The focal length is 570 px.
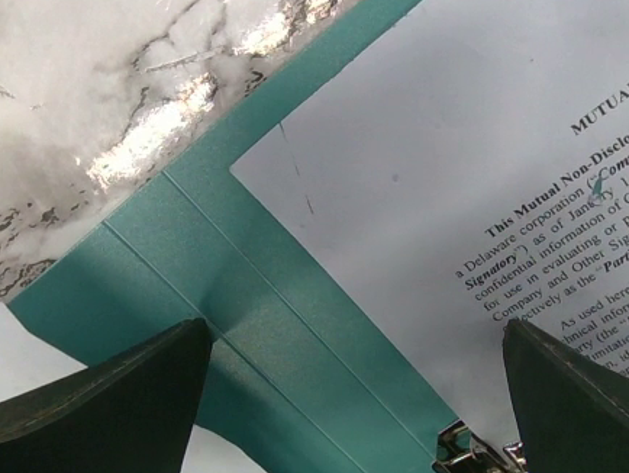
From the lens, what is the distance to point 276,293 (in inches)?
5.83

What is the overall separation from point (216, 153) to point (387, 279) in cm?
5.1

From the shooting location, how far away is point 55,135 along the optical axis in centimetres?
14.1

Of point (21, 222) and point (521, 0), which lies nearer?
point (521, 0)

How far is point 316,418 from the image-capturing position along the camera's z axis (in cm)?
16.3

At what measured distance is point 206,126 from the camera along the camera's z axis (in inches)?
5.34

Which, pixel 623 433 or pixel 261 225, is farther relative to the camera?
pixel 261 225

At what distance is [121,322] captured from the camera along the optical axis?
15.8 centimetres

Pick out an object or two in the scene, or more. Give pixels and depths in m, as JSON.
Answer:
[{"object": "teal folder", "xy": [264, 315], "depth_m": 0.151}]

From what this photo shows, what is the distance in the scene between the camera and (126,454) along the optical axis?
0.369 ft

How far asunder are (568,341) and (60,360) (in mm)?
140

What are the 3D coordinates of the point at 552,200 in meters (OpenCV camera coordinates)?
(0.055, -0.008, 0.127)

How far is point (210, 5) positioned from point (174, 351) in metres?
0.079

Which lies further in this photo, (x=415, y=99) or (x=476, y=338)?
(x=476, y=338)

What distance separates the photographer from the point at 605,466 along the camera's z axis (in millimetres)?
82

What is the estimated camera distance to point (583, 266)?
0.132 m

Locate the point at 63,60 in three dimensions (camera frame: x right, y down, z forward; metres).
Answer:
(-0.056, -0.039, 0.134)

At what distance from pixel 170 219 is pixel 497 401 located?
0.099m
